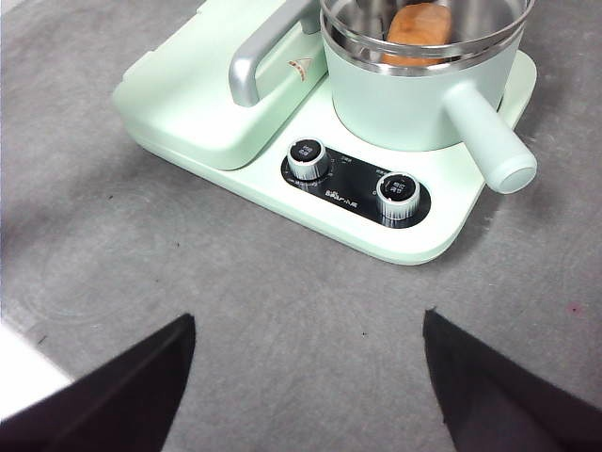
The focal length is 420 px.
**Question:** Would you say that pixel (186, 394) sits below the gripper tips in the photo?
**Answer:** Yes.

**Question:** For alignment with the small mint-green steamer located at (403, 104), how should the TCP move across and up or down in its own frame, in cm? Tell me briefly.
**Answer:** It's 7.2cm to the right and 4.0cm up.

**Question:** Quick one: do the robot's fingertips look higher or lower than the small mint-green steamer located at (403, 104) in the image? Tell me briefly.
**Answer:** The robot's fingertips are lower in the image.

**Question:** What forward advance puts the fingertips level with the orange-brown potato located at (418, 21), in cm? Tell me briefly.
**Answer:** 25.4cm ahead.

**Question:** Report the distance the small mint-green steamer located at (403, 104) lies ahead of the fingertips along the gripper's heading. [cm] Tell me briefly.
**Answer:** Close to 22.8cm.

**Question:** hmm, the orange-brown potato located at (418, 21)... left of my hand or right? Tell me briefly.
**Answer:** Right, I think.

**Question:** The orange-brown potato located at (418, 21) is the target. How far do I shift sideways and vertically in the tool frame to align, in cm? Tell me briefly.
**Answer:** Shift 8.3cm to the right and 9.9cm up.

